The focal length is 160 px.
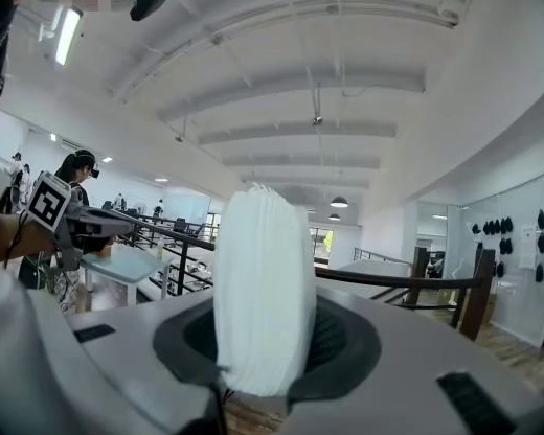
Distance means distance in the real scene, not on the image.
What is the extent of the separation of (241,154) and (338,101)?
3.526 m

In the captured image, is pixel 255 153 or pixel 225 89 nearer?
pixel 225 89

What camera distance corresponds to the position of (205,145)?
4.582m

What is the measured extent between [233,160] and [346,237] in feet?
19.444

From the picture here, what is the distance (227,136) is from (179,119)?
4.438 ft

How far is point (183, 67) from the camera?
171.6cm

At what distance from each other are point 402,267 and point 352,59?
3.128 m

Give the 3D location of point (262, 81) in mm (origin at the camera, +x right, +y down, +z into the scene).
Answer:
(-171, -2251, 2061)

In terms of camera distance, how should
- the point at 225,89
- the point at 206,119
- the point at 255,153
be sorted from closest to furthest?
1. the point at 225,89
2. the point at 206,119
3. the point at 255,153

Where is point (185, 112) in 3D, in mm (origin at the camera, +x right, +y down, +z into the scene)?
(-1932, -2277, 2784)

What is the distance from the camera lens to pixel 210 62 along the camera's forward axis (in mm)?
1667

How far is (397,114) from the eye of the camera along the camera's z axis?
2159 mm

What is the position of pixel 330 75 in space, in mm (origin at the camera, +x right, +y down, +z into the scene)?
(890, -2119, 1758)

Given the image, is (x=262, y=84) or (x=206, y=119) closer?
(x=262, y=84)

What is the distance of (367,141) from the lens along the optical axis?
319.6 centimetres

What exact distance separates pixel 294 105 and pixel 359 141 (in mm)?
1879

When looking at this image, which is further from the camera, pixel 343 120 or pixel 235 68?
pixel 343 120

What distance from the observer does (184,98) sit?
251.6 cm

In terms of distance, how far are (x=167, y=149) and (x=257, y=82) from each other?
333.9 cm

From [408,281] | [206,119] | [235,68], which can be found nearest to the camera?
[408,281]

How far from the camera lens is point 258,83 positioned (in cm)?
210.8

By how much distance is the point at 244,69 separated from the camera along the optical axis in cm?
181.6

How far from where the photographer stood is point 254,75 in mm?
1954
